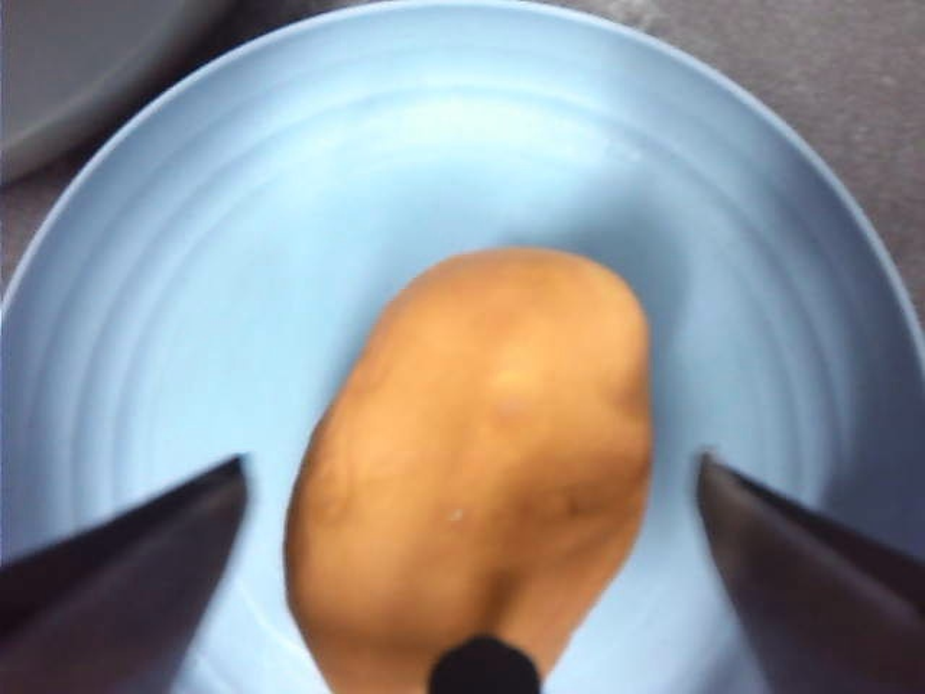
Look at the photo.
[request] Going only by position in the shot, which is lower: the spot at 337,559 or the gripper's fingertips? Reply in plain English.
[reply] The spot at 337,559 is lower in the shot.
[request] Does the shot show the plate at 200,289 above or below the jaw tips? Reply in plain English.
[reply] In the shot, the plate at 200,289 is above the jaw tips.
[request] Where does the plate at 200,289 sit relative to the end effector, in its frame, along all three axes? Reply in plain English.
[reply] Roughly 67 mm to the left, 27 mm up and 39 mm forward.
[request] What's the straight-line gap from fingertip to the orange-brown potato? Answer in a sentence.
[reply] Distance is 36 mm.
